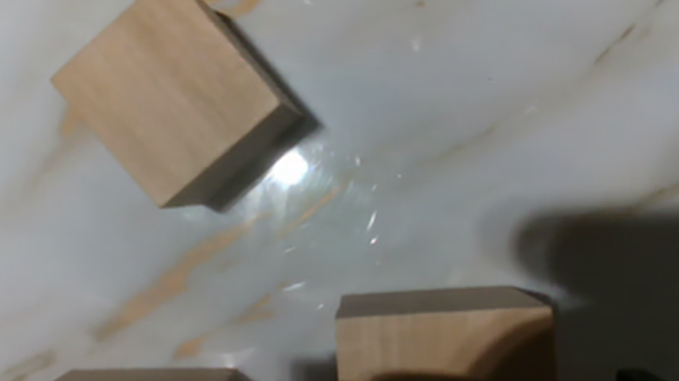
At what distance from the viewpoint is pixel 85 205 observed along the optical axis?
0.263 meters

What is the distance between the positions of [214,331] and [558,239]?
0.410 feet

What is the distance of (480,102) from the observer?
25.6cm

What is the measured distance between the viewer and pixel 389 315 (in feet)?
0.668

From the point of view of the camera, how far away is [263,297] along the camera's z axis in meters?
0.259

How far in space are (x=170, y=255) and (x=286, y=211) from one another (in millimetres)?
45

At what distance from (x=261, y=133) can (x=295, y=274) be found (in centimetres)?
5.7

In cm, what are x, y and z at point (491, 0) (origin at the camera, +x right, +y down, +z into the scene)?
(5.2, -6.5, 25.6)

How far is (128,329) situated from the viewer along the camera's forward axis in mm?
262

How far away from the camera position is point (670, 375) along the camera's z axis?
0.251 metres

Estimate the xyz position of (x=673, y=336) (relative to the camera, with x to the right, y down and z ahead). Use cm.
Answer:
(11.4, 5.0, 25.1)

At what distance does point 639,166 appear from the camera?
253 millimetres

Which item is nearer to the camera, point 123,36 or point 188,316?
point 123,36

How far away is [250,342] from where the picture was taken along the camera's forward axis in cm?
25.9

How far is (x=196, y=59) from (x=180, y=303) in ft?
0.308

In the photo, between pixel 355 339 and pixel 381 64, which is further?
pixel 381 64

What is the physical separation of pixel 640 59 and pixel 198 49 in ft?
0.487

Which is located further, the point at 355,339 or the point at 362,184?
the point at 362,184

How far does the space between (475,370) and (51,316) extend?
156 millimetres

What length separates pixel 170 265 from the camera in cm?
26.1

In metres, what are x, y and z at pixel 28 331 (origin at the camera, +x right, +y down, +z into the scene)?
(-0.113, 0.051, 0.264)
